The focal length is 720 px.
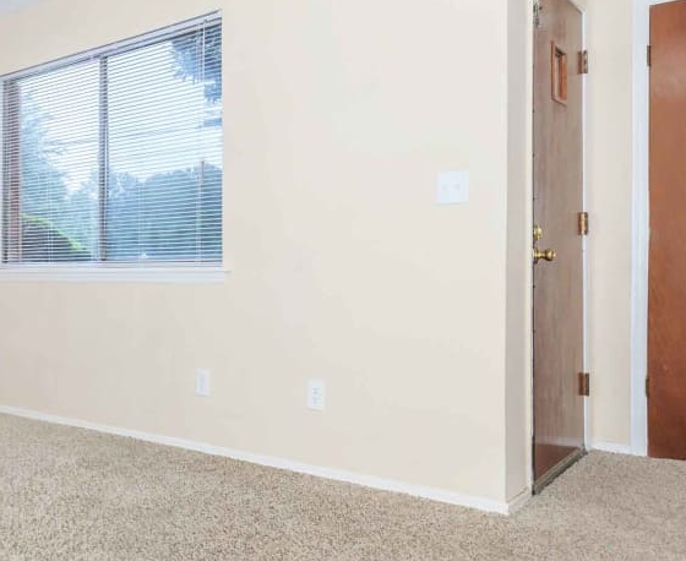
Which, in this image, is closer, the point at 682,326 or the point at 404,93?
the point at 404,93

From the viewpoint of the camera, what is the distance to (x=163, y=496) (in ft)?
8.30

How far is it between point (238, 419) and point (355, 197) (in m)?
1.09

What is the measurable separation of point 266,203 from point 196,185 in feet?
1.56

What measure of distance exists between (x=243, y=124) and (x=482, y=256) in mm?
1220

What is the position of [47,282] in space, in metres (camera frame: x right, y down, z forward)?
(-1.63, 0.01, 3.78)

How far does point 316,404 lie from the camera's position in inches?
114

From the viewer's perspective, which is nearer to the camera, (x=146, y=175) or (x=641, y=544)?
(x=641, y=544)

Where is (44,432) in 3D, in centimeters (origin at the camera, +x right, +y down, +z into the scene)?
(-150, 77, 344)

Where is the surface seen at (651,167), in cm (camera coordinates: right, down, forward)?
(129, -48, 329)

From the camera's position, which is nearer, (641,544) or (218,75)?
(641,544)

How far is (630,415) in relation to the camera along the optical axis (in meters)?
3.36

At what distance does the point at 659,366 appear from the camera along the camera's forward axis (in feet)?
10.7

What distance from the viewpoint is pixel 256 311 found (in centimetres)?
306

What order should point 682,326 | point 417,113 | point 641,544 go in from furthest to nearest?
point 682,326
point 417,113
point 641,544

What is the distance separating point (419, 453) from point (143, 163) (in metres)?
1.96

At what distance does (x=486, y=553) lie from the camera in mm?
2135

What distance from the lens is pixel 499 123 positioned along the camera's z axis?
8.22 feet

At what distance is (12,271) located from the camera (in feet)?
12.9

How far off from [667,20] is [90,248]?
290 cm

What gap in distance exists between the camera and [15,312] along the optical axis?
12.8 feet

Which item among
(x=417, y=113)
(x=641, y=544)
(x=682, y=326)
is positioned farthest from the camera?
(x=682, y=326)

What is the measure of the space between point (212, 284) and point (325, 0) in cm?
127
